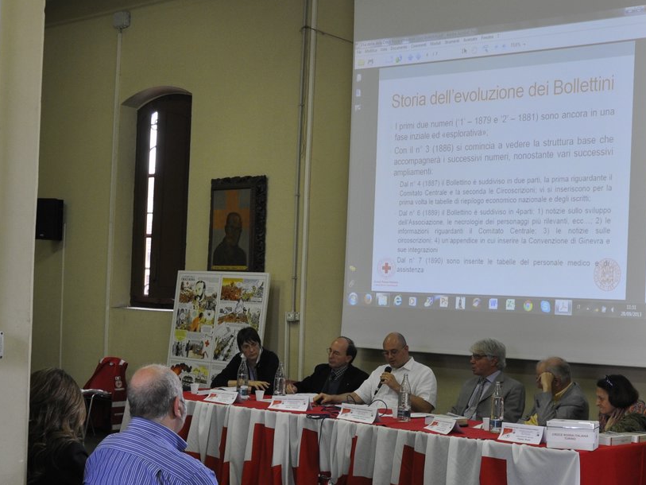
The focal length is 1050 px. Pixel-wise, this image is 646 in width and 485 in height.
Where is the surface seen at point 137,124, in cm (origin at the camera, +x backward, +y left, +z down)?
(-1044, 179, -113)

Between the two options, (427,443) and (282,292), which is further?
(282,292)

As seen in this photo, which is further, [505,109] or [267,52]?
[267,52]

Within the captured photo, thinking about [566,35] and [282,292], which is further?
[282,292]

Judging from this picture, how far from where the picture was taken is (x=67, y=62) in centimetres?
1107

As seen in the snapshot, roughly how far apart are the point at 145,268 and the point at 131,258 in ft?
0.58

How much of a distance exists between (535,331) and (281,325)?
2.60 metres

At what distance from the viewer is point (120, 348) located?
10127 millimetres

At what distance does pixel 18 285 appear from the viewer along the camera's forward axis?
10.5ft

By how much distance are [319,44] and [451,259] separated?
2.33m

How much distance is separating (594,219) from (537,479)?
2200 millimetres

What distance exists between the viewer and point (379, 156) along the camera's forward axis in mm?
7764

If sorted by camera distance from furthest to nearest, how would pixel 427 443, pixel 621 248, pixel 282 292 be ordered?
pixel 282 292, pixel 621 248, pixel 427 443

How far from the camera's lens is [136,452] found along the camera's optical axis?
9.67 feet

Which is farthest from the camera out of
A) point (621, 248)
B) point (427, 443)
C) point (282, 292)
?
point (282, 292)

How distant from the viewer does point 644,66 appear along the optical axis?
247 inches

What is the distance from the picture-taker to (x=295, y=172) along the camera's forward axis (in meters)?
8.61

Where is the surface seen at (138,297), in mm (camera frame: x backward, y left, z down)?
(-10298, 1768, 539)

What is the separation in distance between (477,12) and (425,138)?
0.93 m

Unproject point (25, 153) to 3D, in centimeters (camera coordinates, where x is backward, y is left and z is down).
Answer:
(-325, 88, -26)

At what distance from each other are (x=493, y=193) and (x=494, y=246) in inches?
13.8

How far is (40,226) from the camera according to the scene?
1071 centimetres

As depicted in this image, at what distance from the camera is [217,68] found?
9380mm
